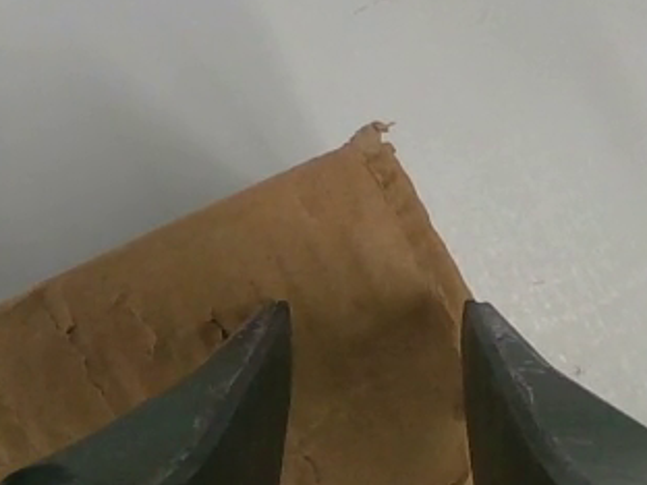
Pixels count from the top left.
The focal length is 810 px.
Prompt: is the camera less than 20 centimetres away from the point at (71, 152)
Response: Nope

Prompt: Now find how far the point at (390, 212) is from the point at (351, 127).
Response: Around 20 centimetres

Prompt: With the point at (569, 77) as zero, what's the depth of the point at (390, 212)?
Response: Around -20 centimetres

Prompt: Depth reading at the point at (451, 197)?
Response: Around 36 centimetres

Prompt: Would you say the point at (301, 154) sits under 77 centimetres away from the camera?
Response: Yep

